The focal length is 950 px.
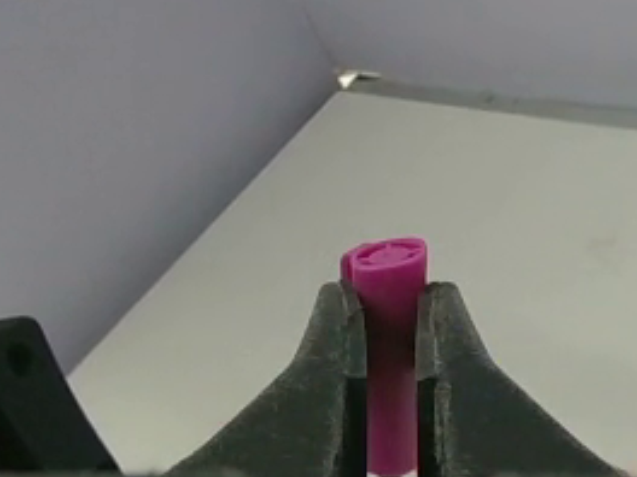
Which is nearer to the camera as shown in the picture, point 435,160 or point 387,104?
point 435,160

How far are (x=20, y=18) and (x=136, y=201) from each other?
18.9cm

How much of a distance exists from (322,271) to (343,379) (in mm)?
654

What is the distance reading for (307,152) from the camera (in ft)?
2.928

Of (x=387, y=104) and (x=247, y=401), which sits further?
(x=387, y=104)

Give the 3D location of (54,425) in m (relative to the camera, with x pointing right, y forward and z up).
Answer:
(-0.056, 0.208, -0.040)

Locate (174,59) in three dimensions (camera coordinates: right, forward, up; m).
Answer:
(-0.128, 0.861, 0.162)

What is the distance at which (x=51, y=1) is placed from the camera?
775mm

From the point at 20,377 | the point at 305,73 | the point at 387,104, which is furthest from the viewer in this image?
the point at 305,73

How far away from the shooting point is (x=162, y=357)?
77.1 cm

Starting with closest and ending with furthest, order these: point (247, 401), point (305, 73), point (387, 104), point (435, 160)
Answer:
point (247, 401), point (435, 160), point (387, 104), point (305, 73)

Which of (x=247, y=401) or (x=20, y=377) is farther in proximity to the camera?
(x=247, y=401)

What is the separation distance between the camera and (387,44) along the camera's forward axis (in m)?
0.896

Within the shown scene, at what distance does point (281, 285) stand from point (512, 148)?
217 mm

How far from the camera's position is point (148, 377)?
76.2cm

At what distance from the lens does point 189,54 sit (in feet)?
2.853

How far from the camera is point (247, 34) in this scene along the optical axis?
2.973ft

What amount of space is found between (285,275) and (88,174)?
0.652 feet

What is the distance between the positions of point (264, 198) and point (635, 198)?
348 mm

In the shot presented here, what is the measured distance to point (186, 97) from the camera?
877 millimetres

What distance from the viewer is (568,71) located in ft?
2.482

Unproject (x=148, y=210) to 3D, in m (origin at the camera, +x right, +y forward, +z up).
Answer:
(-0.153, 0.877, 0.026)

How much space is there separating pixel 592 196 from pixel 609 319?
11.9 cm
